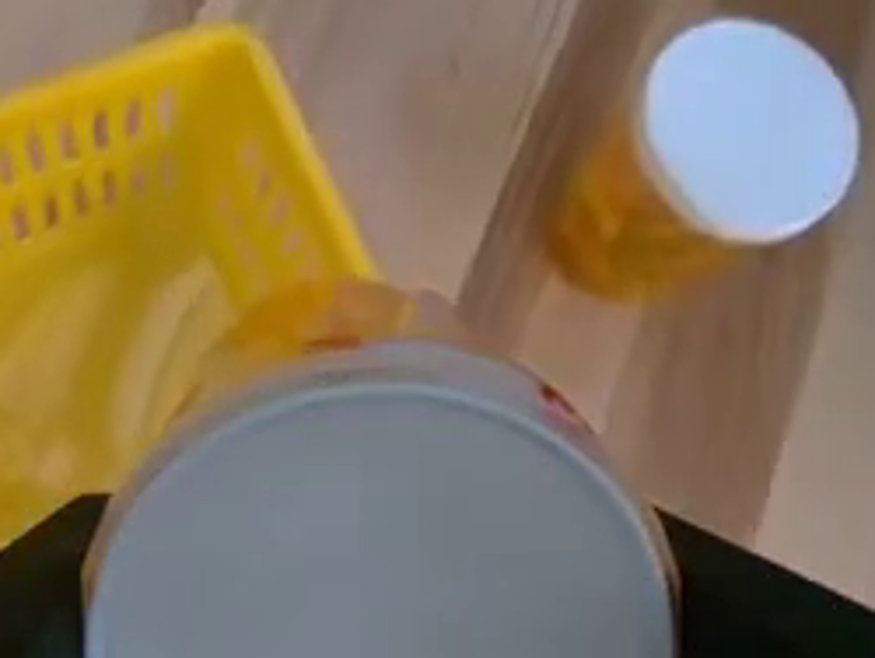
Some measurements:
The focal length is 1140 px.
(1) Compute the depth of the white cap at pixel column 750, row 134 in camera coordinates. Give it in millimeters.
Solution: The estimated depth of the white cap at pixel column 750, row 134 from the camera is 222 mm.
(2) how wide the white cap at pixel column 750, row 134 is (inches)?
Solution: The real-world width of the white cap at pixel column 750, row 134 is close to 1.8 in.
